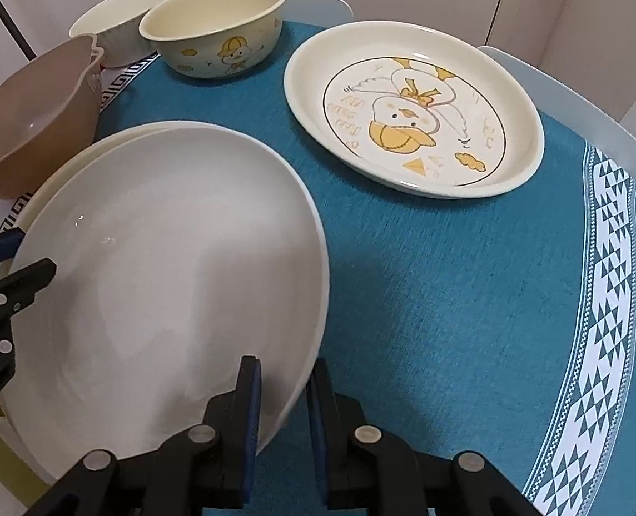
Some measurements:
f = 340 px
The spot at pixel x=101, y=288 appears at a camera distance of 0.161 meters.
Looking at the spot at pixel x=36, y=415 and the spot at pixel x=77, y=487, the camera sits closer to the spot at pixel x=77, y=487.
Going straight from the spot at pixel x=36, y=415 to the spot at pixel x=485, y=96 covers 0.353 meters.
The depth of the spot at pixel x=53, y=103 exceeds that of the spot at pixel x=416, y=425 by 0.079 meters.
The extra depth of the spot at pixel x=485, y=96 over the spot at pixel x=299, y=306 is 0.079 meters.
